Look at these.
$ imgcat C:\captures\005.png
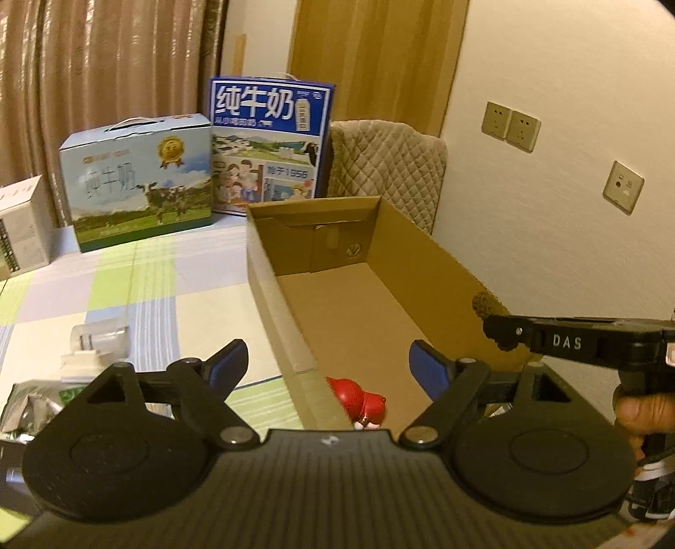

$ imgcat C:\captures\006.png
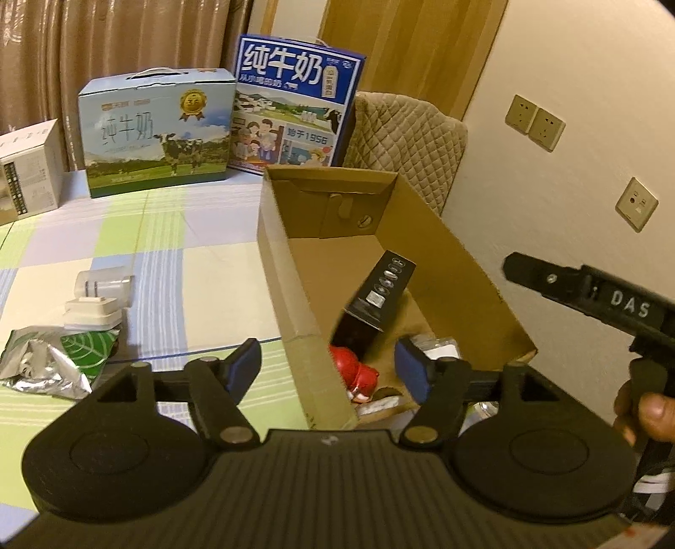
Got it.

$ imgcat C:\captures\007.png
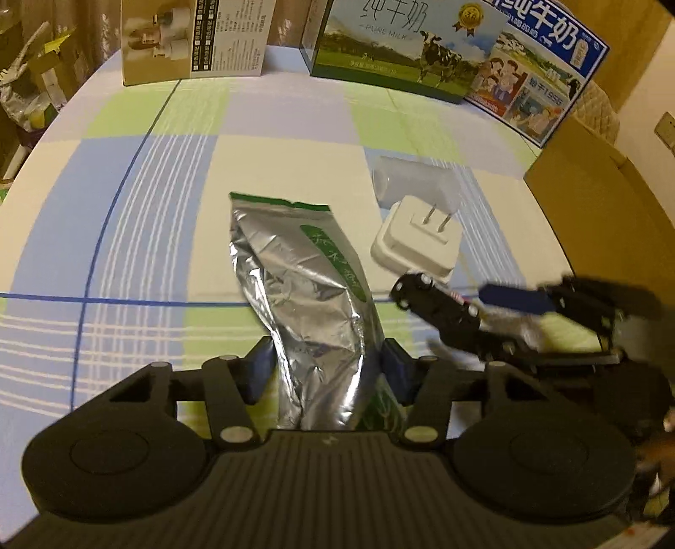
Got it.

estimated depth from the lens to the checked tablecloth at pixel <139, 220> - 20 cm.
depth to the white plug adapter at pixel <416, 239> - 22 cm.
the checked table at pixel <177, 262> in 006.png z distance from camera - 41 cm.
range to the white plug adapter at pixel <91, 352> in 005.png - 25 cm.
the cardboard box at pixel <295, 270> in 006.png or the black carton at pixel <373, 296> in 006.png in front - The cardboard box.
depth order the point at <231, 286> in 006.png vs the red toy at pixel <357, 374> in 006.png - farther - The point at <231, 286> in 006.png.
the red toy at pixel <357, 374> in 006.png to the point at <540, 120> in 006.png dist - 74 cm.
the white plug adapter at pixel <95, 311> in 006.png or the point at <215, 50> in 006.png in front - The white plug adapter at pixel <95, 311> in 006.png.
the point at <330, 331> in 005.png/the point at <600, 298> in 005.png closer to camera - The point at <330, 331> in 005.png.
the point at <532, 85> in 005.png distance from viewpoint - 56 cm.
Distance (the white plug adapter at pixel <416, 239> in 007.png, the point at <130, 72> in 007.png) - 37 cm.
